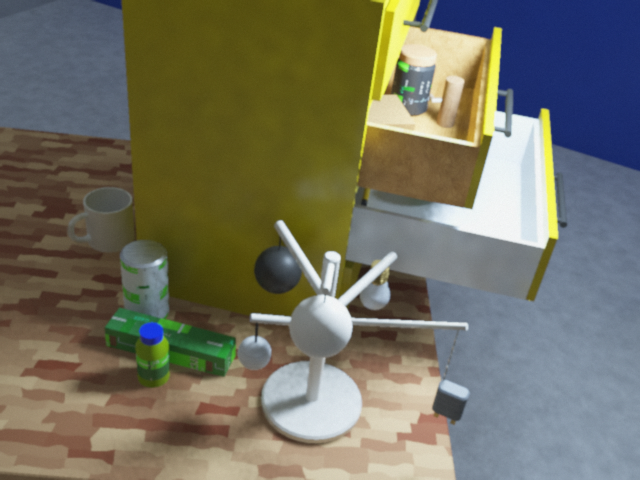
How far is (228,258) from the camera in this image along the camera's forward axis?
1.057m

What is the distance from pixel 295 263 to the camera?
96.0cm

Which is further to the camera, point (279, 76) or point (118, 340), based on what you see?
point (118, 340)

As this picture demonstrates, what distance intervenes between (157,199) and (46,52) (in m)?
3.489

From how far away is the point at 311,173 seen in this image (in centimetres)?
94.0

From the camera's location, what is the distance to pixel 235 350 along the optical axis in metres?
1.035

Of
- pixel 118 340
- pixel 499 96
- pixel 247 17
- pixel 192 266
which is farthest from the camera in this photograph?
pixel 499 96

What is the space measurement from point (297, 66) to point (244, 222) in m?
0.254

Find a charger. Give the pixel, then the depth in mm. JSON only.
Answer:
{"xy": [450, 401], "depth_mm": 848}

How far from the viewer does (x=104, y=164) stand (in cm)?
142.8

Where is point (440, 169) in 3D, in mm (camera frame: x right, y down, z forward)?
(156, -91, 913)

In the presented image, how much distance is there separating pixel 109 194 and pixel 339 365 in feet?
1.662

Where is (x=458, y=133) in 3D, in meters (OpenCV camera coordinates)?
(0.217, -0.167, 1.107)

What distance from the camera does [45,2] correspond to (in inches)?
184.49

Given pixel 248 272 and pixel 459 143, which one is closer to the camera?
pixel 459 143

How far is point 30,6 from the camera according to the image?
180.65 inches

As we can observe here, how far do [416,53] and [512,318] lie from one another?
5.649 feet

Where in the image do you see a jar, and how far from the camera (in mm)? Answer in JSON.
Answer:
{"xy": [414, 77], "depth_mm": 1092}

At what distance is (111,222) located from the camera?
1.171 metres
